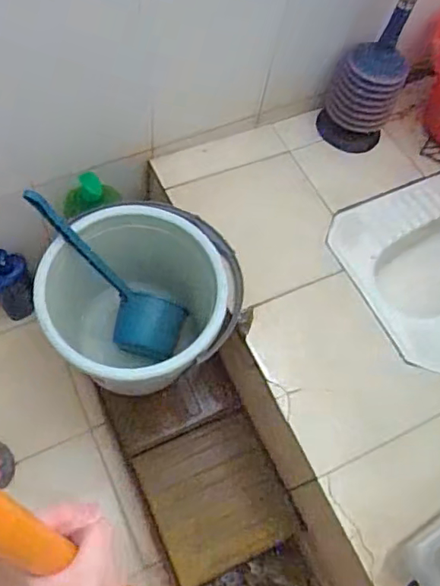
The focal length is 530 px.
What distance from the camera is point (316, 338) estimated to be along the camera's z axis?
3.231 feet

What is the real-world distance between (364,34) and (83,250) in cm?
67.7

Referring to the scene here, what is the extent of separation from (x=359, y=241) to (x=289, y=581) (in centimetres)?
67.7

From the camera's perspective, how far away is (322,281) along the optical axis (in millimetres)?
1022

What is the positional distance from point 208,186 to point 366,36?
0.42 meters

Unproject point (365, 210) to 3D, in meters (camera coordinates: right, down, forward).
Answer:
(0.299, -0.171, 1.113)

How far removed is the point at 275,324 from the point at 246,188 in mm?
300

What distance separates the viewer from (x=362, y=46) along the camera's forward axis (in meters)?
1.04

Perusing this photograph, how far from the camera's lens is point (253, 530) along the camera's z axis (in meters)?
1.02

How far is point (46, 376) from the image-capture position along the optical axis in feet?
4.14

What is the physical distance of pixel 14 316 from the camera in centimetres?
127.5

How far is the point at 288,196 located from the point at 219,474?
1.870ft

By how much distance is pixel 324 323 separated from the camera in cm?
99.8

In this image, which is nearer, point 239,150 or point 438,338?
point 438,338

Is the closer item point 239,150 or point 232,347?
point 232,347

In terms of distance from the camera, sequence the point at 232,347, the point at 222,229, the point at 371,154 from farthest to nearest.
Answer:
1. the point at 371,154
2. the point at 222,229
3. the point at 232,347

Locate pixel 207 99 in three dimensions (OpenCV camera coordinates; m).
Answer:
(-0.024, -0.385, 1.041)

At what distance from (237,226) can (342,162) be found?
11.44 inches

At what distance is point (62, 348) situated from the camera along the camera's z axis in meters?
0.85

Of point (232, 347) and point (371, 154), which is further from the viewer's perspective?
point (371, 154)

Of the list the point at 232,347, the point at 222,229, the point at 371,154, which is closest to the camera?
the point at 232,347

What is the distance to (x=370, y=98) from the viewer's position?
1.16 metres

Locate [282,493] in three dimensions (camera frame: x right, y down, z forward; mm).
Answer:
(114, 371, 1033)
